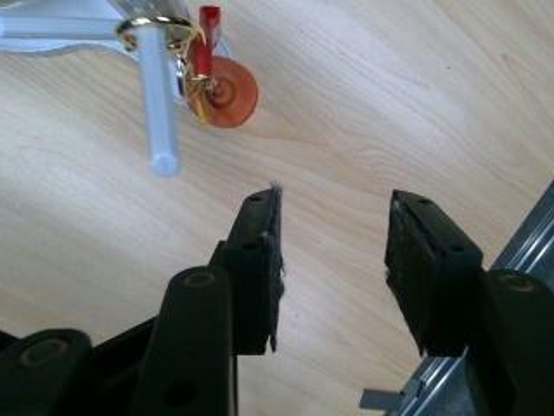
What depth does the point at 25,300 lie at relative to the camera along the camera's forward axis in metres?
0.321

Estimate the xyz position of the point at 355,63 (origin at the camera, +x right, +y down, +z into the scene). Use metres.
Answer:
(0.065, -0.119, 0.305)

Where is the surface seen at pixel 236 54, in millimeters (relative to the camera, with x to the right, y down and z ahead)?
(-31, -119, 295)

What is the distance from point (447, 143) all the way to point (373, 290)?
15.3 centimetres

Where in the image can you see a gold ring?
(156,32)

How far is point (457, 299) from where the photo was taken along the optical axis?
7.2 centimetres

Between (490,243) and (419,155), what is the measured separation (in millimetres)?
122

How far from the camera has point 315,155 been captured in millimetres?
319

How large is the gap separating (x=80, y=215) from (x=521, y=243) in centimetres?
130.5

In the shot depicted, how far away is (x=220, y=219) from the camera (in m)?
0.322

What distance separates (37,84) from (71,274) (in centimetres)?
14.9

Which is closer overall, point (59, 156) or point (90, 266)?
point (59, 156)

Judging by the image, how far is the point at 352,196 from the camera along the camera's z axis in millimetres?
331

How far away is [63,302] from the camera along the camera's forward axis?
32.4cm

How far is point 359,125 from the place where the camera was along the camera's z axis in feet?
1.042

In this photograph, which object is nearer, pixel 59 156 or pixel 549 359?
pixel 549 359

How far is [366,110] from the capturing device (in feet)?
1.035

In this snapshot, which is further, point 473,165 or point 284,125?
point 473,165

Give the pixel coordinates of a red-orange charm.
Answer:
(222, 92)
